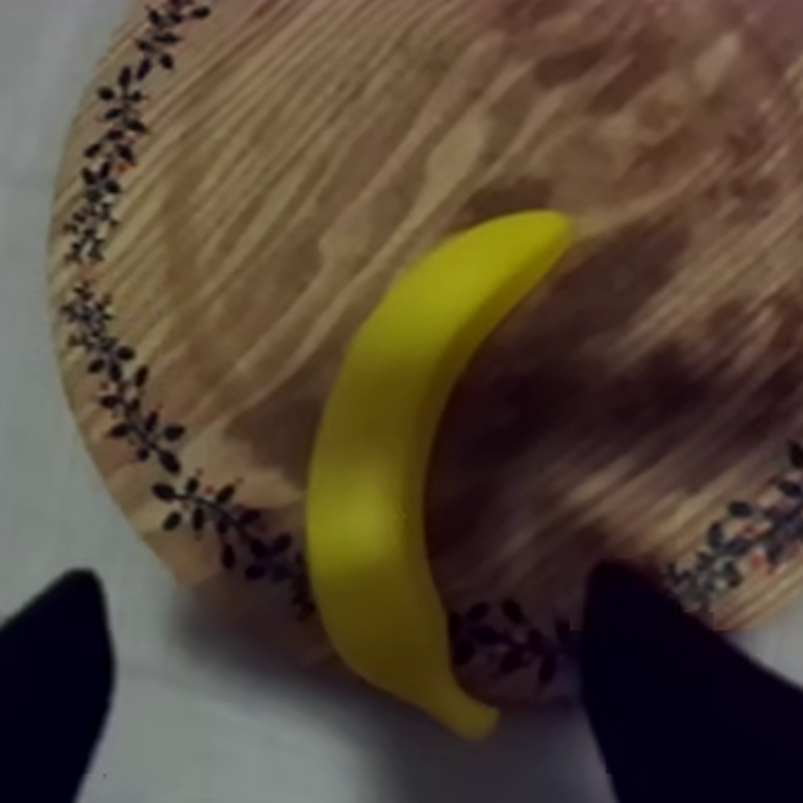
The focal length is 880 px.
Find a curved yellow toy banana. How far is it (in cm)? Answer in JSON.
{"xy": [386, 456], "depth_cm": 22.6}
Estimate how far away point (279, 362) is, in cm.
27.4
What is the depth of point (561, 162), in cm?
25.9
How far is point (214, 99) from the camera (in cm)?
28.9
